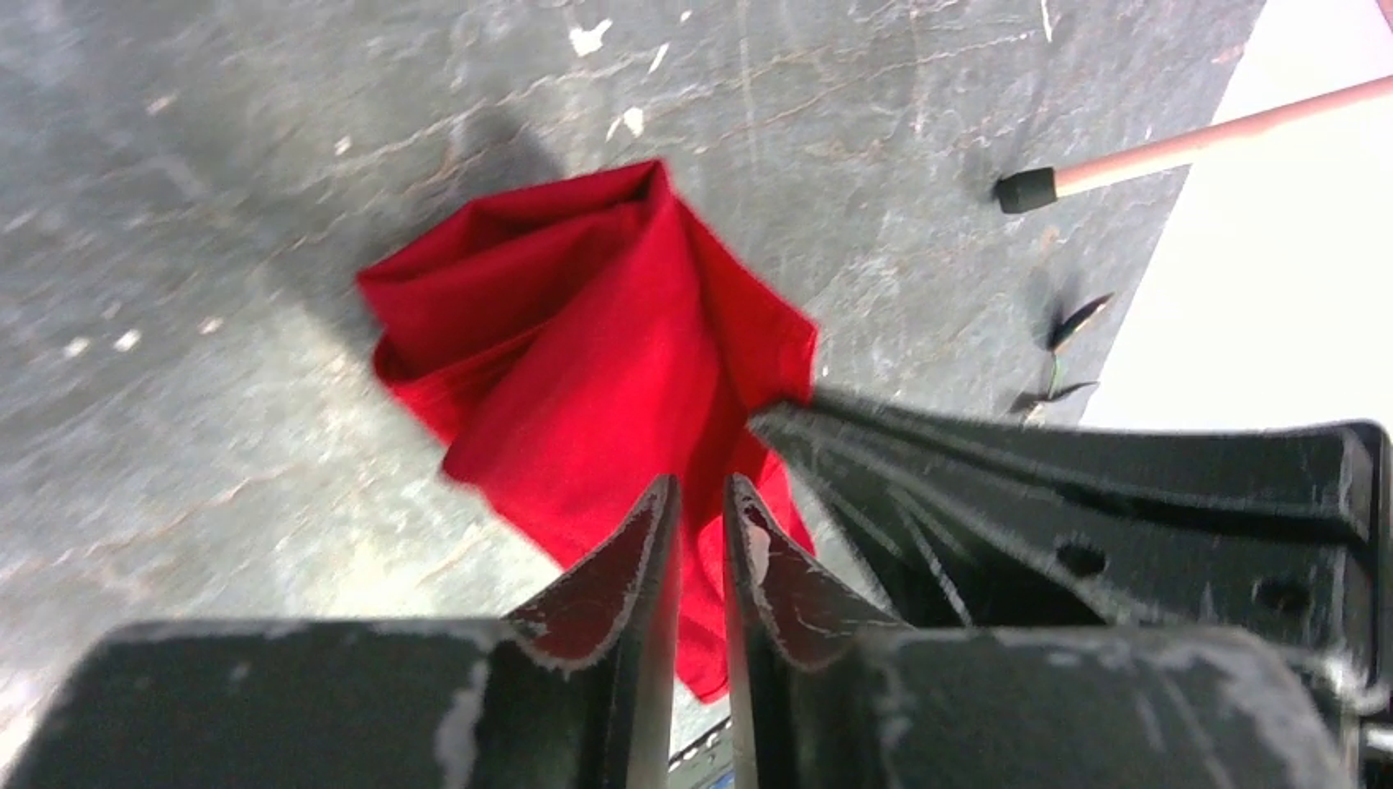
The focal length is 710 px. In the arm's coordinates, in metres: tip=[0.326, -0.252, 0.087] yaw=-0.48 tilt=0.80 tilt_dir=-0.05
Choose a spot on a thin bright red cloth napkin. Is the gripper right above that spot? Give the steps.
Thin bright red cloth napkin: pixel (587, 349)
Spot straight below the gripper: (600, 417)
Error right in the picture ≈ -0.001 m
Error up in the picture ≈ 0.019 m
Picture right, in the arm's axes = (cos(yaw), sin(yaw)) = (cos(-0.48), sin(-0.48)) = (0.887, -0.462)
Picture up, in the arm's axes = (-sin(yaw), cos(yaw)) = (0.462, 0.887)
Move = error right × picture right + error up × picture up = -0.001 × (0.887, -0.462) + 0.019 × (0.462, 0.887) = (0.008, 0.017) m
Target = tip + move = (0.326, -0.252) + (0.008, 0.017) = (0.334, -0.235) m
Distance to move = √(0.008² + 0.017²) = 0.019 m
Lined up (within 0.02 m)? 0.019 < 0.02, so yes
